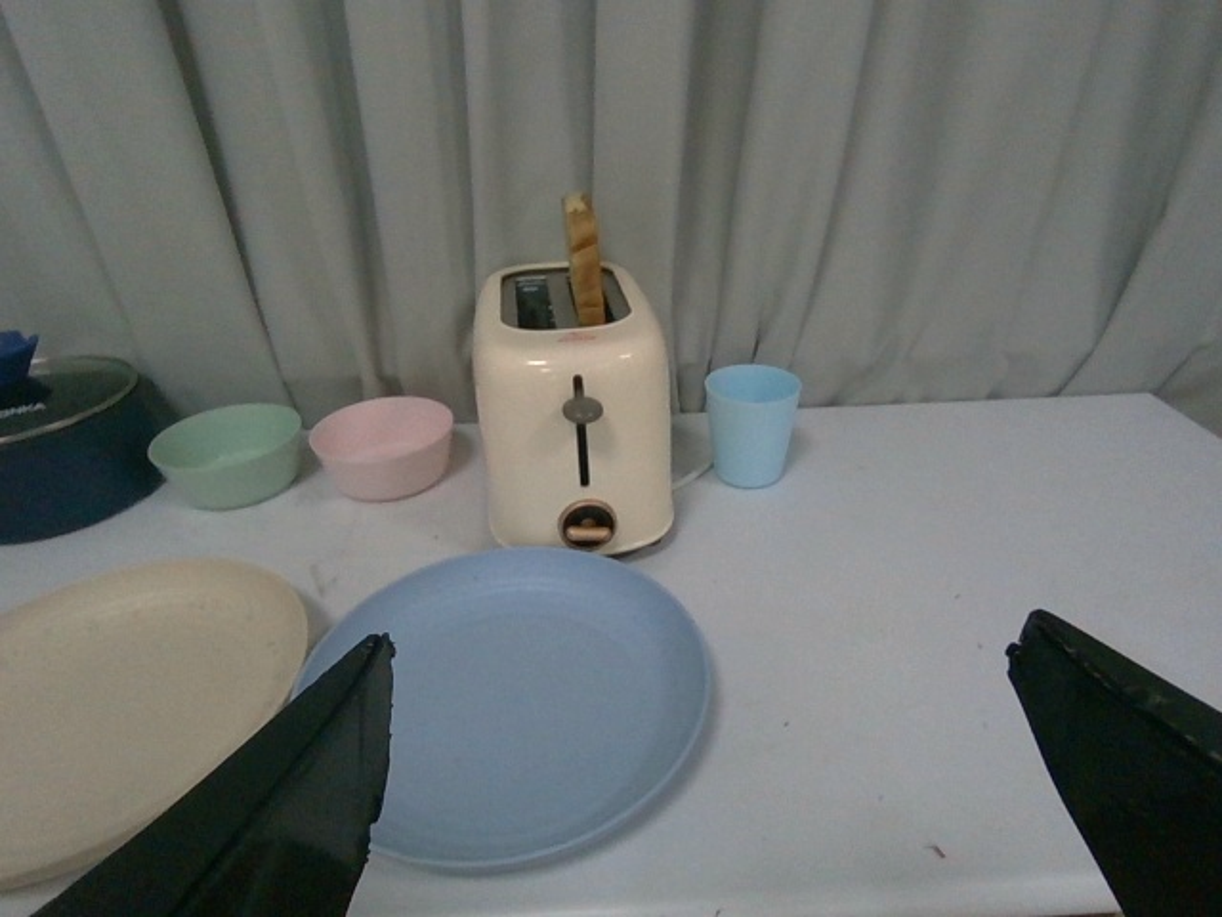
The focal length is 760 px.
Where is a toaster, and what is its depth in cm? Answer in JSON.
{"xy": [569, 392], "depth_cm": 47.6}
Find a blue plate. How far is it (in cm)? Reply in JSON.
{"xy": [554, 673], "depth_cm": 45.0}
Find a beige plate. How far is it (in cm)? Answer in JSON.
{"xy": [142, 673], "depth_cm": 45.6}
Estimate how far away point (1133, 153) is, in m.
0.631
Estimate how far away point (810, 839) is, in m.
0.359
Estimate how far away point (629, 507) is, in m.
0.520
